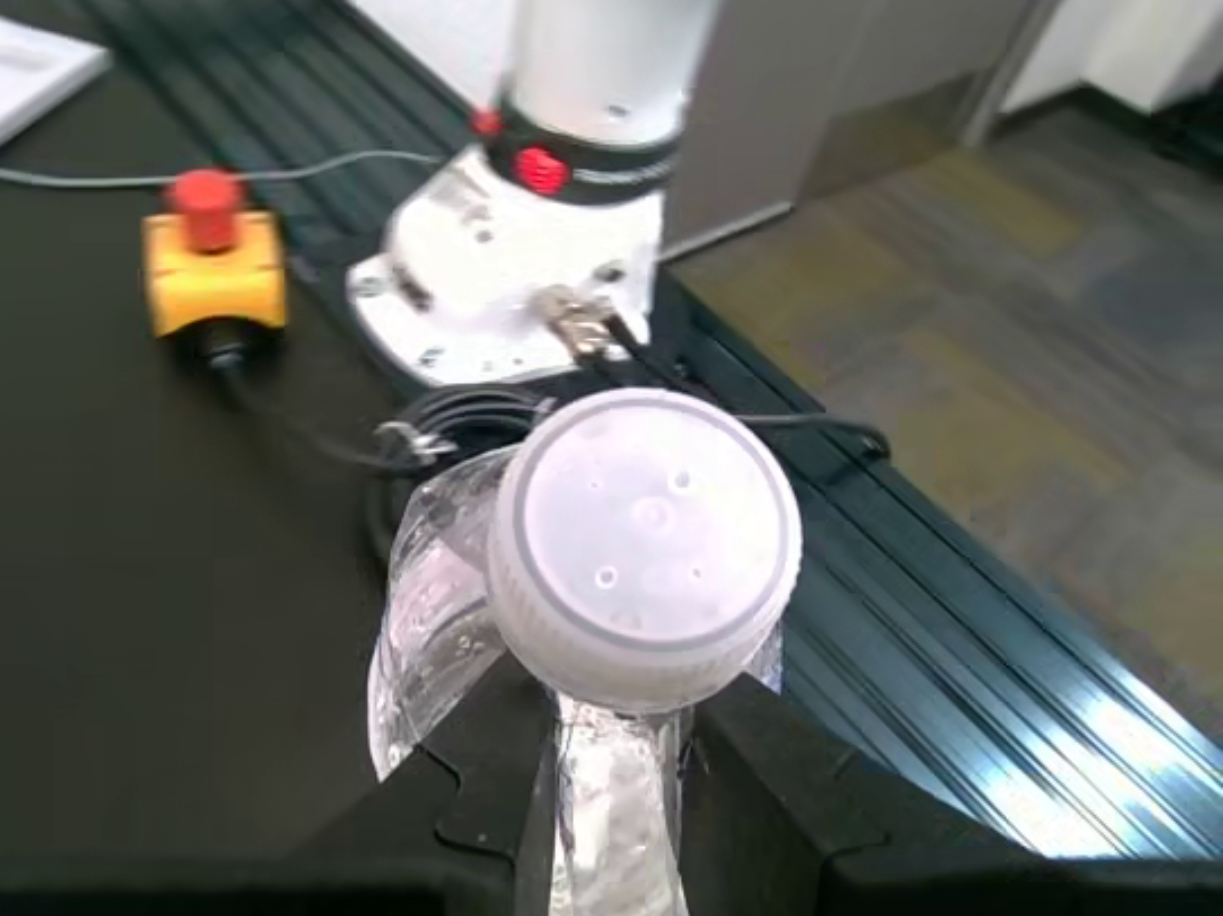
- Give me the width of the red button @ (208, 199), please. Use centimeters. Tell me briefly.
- Best guess: 3.8 cm.
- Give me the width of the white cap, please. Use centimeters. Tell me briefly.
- Best guess: 2.8 cm.
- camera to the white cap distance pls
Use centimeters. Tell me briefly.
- Estimated at 7.8 cm.
